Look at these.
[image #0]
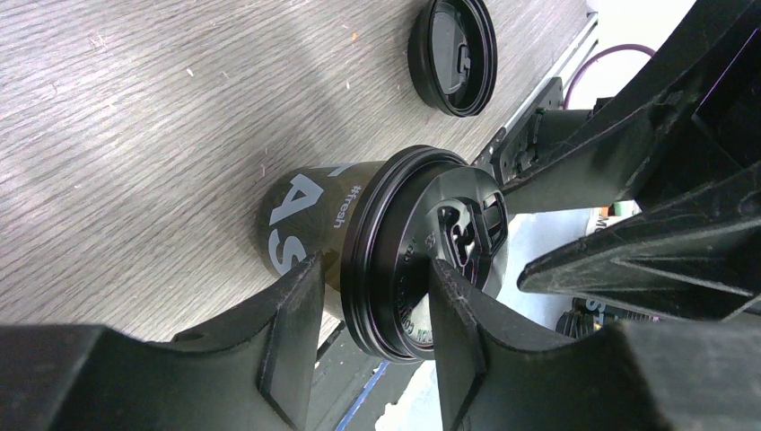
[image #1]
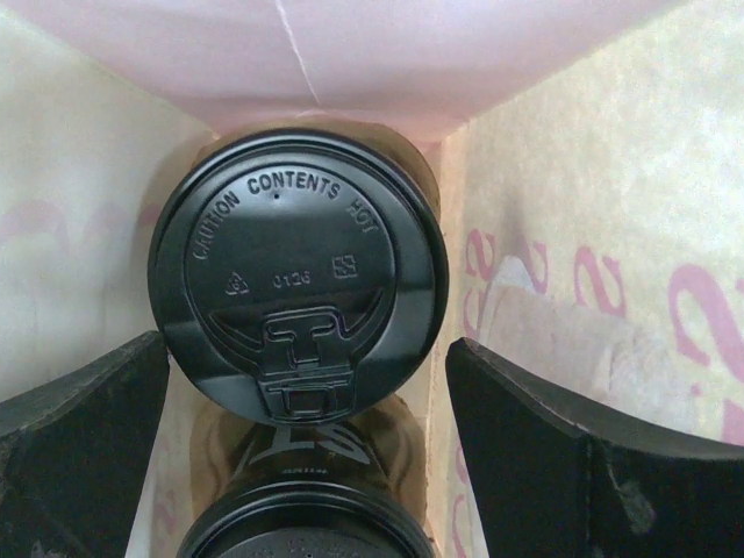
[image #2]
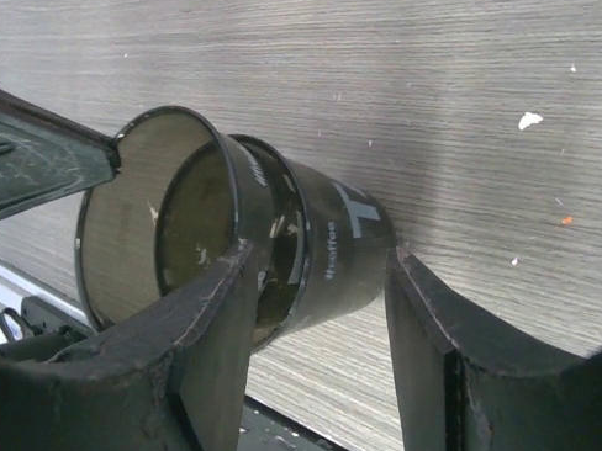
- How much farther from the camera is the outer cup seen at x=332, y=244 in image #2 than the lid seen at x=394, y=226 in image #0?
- 7.9 centimeters
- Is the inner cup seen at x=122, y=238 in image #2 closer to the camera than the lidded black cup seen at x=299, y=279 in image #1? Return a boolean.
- false
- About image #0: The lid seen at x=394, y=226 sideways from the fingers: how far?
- right: 0.7 centimeters
